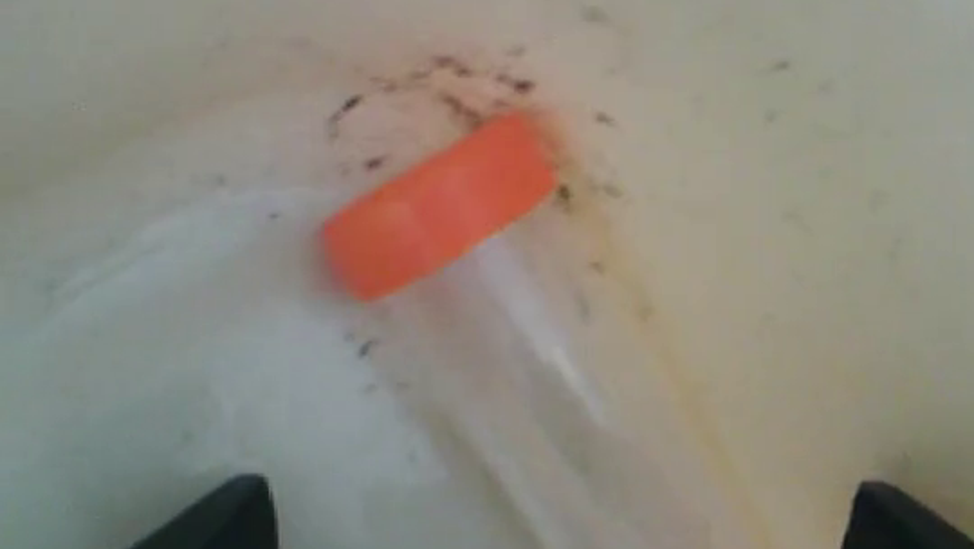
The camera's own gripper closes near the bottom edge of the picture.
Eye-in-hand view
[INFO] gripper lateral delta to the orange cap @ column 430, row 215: 18 mm to the left
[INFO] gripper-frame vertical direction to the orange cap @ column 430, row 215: up
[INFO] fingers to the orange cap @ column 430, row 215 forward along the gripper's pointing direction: 11 mm
